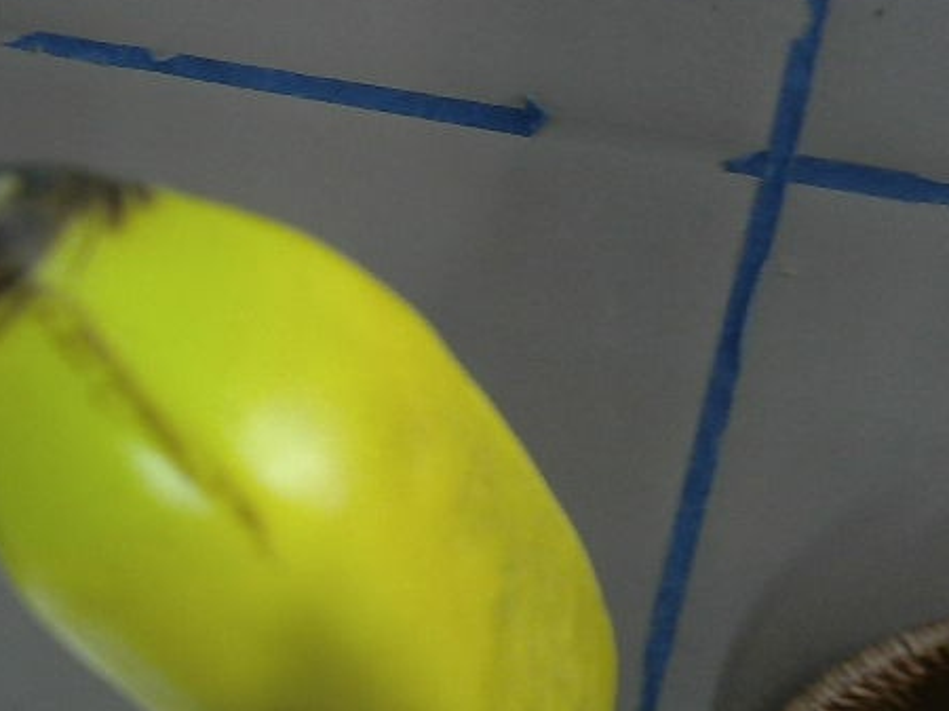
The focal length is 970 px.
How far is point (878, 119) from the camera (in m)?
0.343
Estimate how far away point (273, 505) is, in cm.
10.1
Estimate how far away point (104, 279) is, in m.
0.104
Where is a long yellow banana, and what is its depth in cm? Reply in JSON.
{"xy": [245, 482], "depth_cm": 10.0}
